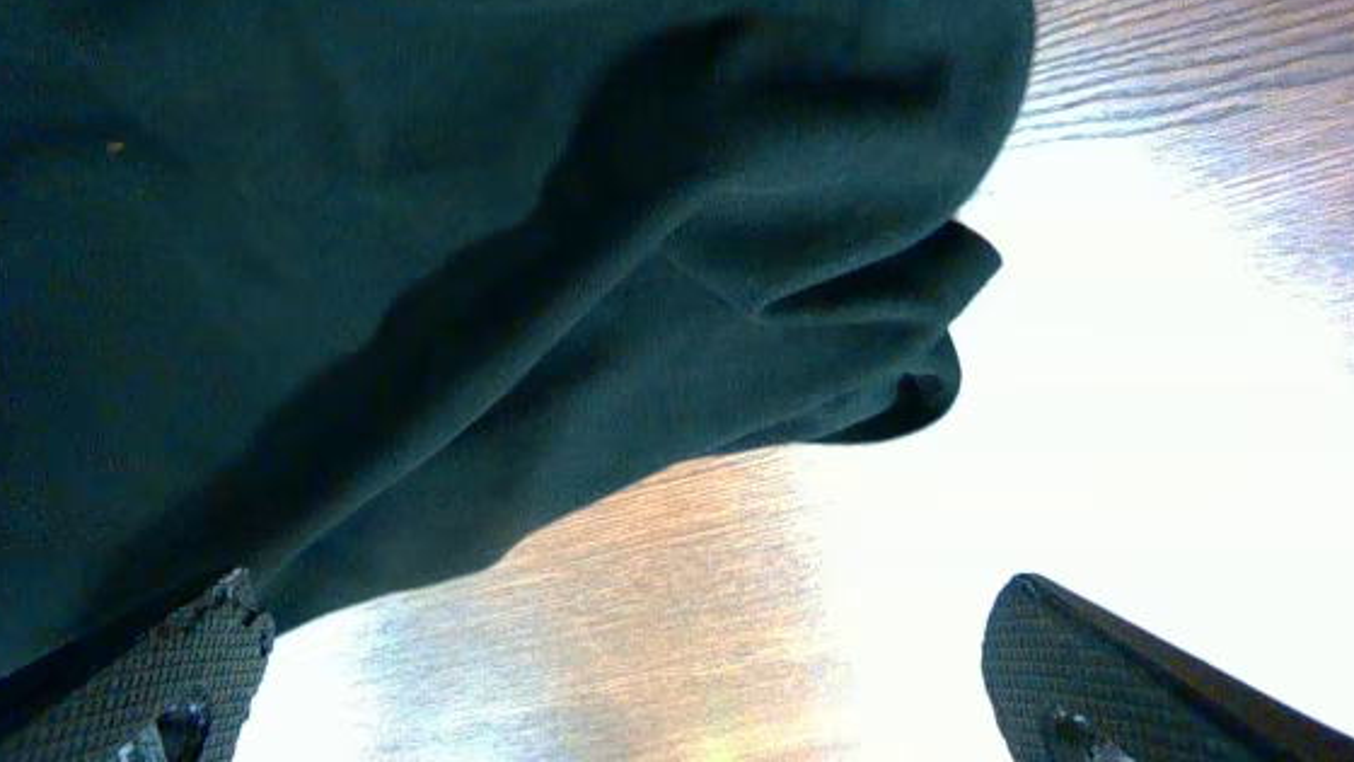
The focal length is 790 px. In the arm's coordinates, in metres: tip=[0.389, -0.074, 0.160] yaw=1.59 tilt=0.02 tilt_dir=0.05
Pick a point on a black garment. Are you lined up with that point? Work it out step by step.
Black garment: at (404, 209)
Going straight down, the gripper lands at: (624, 211)
Gap right in the image ≈ -0.070 m
Gap up in the image ≈ -0.004 m
Image right, in the arm's axes = (cos(yaw), sin(yaw)) = (cos(1.59), sin(1.59)) = (-0.019, 1.000)
Image up, in the arm's axes = (-sin(yaw), cos(yaw)) = (-1.000, -0.019)
Move = gap right · image right + gap up · image up = -0.070 · (-0.019, 1.000) + (-0.004) · (-1.000, -0.019) = (0.005, -0.070) m
New position = tip + move = (0.389, -0.074) + (0.005, -0.070) = (0.394, -0.144) m
Distance to move = √(0.005² + (-0.070)²) = 0.070 m
Lined up (within 0.02 m)? 0.070 ≥ 0.02, so no
